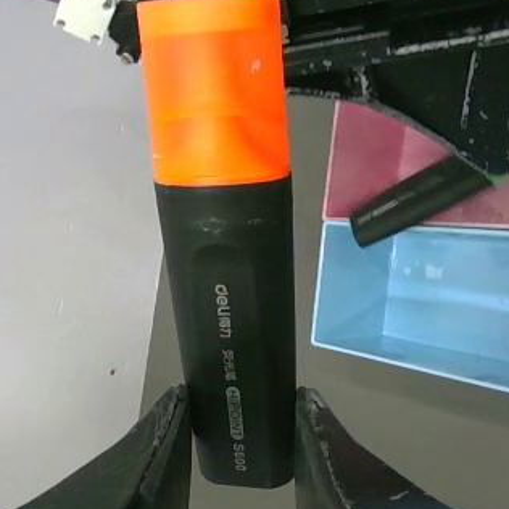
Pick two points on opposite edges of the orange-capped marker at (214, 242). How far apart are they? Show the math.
Actual size ~ 2.5 cm
Opposite edges: (165, 246), (292, 237)
Size in pixels = sqrt((292 - 165)**2 + (246 - 237)**2) = 127 px
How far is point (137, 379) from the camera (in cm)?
63.0
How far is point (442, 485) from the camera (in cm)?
38.9
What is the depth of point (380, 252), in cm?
40.9
